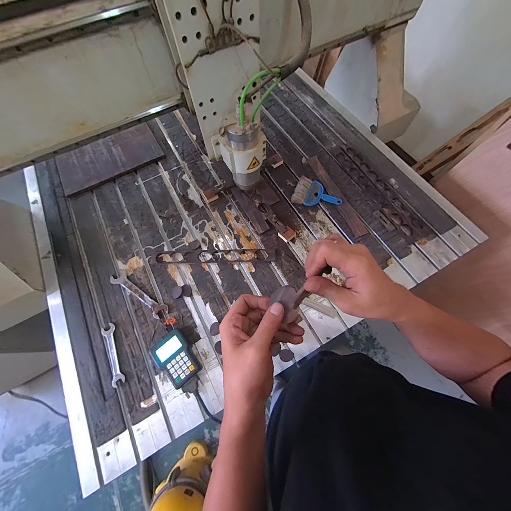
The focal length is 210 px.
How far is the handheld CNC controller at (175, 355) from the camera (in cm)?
65.8
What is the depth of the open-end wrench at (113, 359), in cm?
67.6
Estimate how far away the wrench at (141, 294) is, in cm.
74.7
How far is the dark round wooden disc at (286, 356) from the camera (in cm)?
66.5
